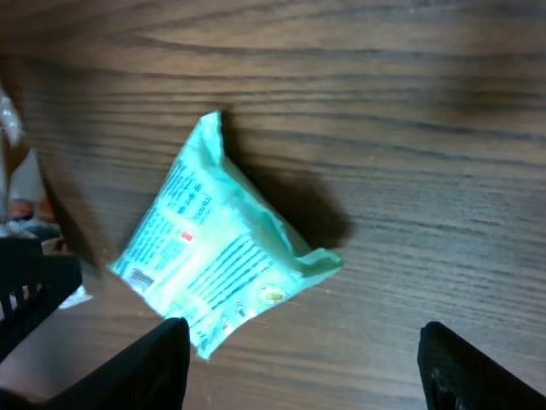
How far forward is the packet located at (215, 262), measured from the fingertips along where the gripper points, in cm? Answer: 6.0
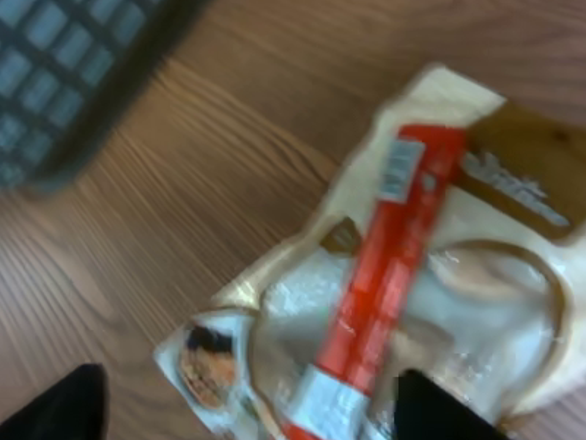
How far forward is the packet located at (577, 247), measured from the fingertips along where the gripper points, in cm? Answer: 9.3
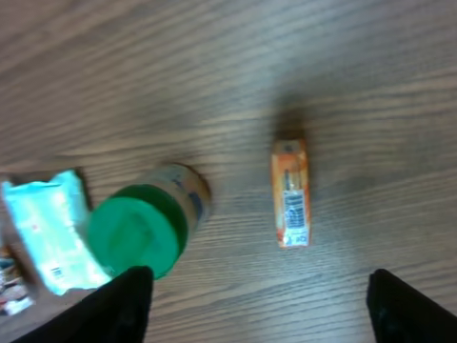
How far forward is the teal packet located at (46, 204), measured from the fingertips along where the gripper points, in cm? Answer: 16.5
